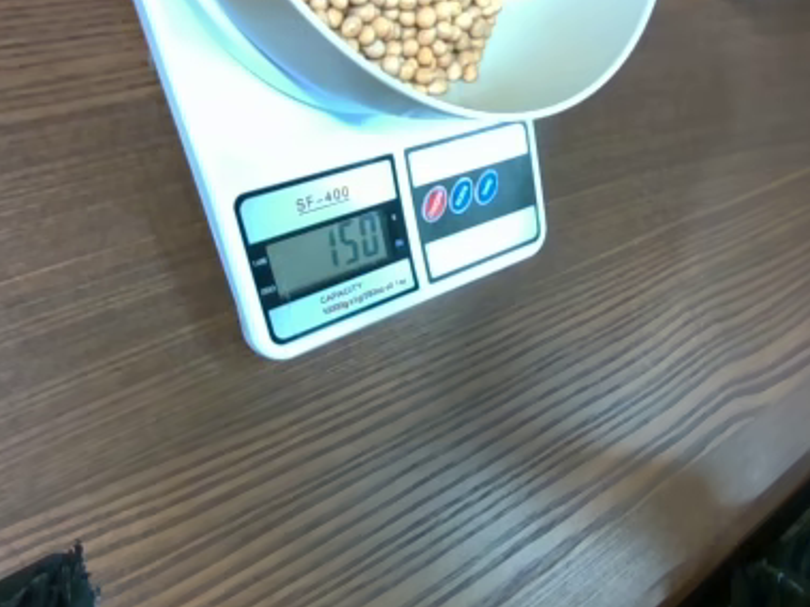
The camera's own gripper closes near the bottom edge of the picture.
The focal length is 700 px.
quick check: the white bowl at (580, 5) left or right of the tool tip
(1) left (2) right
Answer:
2
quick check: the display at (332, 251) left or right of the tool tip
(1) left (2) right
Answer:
1
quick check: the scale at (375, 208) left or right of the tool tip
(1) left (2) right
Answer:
1
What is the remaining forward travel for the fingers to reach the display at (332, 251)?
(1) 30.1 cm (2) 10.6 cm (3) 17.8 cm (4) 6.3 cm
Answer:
3
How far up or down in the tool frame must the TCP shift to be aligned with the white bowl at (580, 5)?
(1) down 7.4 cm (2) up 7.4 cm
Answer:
2
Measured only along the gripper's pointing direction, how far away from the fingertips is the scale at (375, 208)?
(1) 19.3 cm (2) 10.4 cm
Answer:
1
